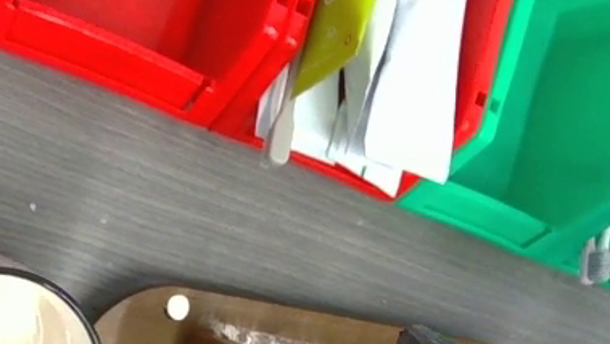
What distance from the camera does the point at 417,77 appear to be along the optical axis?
1.183 ft

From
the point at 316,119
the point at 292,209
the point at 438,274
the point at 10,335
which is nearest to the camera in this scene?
the point at 10,335

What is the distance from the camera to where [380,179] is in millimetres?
376

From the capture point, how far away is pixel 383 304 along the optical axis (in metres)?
0.443

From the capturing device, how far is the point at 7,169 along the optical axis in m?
0.322

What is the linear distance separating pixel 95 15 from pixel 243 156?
0.357 ft

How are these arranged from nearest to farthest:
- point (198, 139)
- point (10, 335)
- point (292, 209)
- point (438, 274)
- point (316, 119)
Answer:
point (10, 335) → point (316, 119) → point (198, 139) → point (292, 209) → point (438, 274)

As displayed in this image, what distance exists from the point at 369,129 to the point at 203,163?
92 mm

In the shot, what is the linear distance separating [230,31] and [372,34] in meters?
0.065

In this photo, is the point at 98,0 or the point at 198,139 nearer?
the point at 98,0

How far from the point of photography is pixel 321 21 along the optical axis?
32.1cm

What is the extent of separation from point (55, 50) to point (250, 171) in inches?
5.17

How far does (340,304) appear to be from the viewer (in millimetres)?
426

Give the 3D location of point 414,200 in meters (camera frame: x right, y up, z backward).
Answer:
(0.060, -0.017, -0.409)

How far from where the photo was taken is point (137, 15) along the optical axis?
0.356 metres

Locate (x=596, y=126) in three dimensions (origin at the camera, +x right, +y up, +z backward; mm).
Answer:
(172, 26, -455)

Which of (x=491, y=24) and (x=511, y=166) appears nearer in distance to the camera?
(x=491, y=24)

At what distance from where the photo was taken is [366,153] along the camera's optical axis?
0.347 meters

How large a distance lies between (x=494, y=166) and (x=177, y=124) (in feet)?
0.731

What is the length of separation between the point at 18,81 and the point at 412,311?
0.279m

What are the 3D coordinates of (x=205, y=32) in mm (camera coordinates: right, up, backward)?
(-52, 70, -359)

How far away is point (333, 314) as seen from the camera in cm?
42.4
